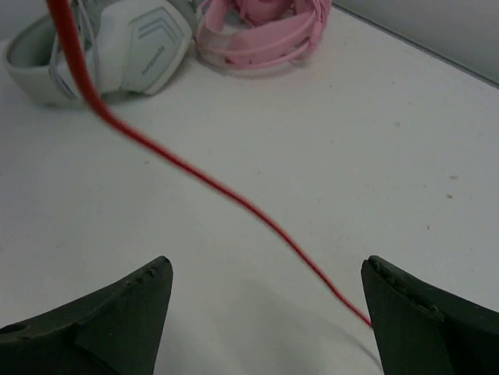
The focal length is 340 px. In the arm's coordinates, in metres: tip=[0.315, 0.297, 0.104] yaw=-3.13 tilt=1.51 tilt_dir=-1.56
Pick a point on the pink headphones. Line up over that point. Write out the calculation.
Pink headphones: at (272, 43)
Where the gripper would land: (267, 348)
Error right in the picture: about 0.006 m
Error up in the picture: about 0.336 m
Picture right, in the arm's axes = (cos(yaw), sin(yaw)) = (cos(-3.13), sin(-3.13)) = (-1.000, -0.012)
Picture up, in the arm's axes = (-sin(yaw), cos(yaw)) = (0.012, -1.000)
Move = error right * picture right + error up * picture up = 0.006 * (-1.000, -0.012) + 0.336 * (0.012, -1.000) = (-0.002, -0.336) m
Goal = tip + move = (0.315, 0.297) + (-0.002, -0.336) = (0.313, -0.039) m
Length of the move = sqrt((-0.002)^2 + (-0.336)^2) = 0.336 m
Lined up to begin with (within 0.02 m)? 0.336 >= 0.02, so no
